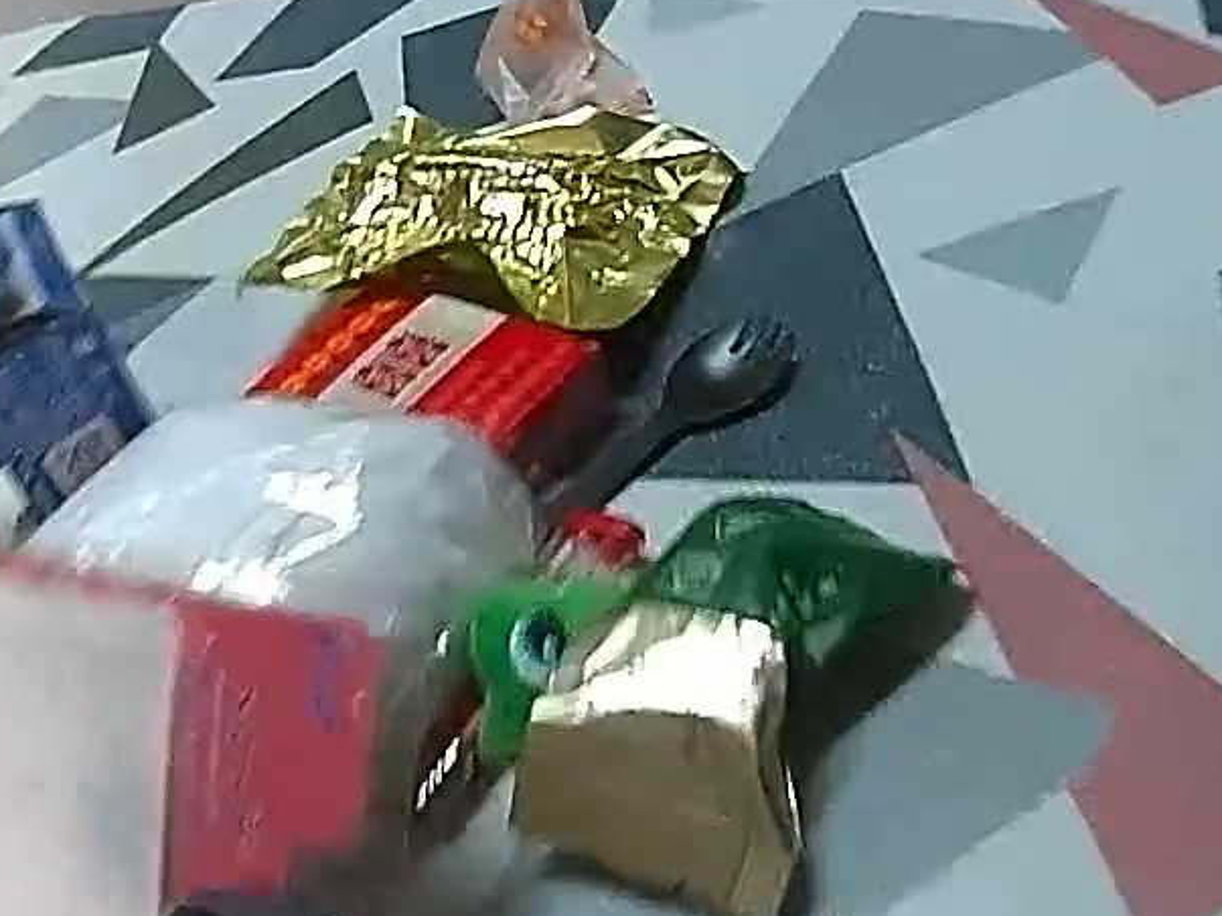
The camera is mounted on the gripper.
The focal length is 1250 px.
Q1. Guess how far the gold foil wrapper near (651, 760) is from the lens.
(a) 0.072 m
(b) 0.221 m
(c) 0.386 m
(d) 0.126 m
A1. (b)

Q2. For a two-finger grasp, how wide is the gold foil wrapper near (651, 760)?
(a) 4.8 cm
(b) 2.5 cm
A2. (a)

